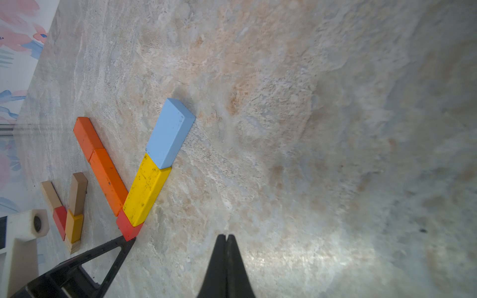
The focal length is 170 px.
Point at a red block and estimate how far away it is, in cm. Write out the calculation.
Location: (130, 231)
Edges: (116, 220), (138, 233)
Size in pixels = sqrt((138 - 116)^2 + (233 - 220)^2) = 26 px
Physical size: about 3.3 cm
Distance from the camera = focal length * physical size / size in pixels = 170 * 3.3 / 26 = 21.6 cm
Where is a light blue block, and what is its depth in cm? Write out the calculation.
Location: (176, 119)
Edges: (153, 162), (183, 104)
Size in pixels = sqrt((183 - 153)^2 + (162 - 104)^2) = 65 px
Physical size: about 6.3 cm
Distance from the camera = focal length * physical size / size in pixels = 170 * 6.3 / 65 = 16.5 cm
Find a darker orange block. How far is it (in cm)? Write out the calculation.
Location: (111, 184)
Edges: (94, 150), (122, 206)
Size in pixels = sqrt((122 - 94)^2 + (206 - 150)^2) = 63 px
Physical size: about 8.7 cm
Distance from the camera = focal length * physical size / size in pixels = 170 * 8.7 / 63 = 23.5 cm
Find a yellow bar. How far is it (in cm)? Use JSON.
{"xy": [151, 177], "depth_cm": 17.7}
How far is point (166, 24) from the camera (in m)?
0.165
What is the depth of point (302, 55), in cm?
11.0
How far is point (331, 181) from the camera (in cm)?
10.9
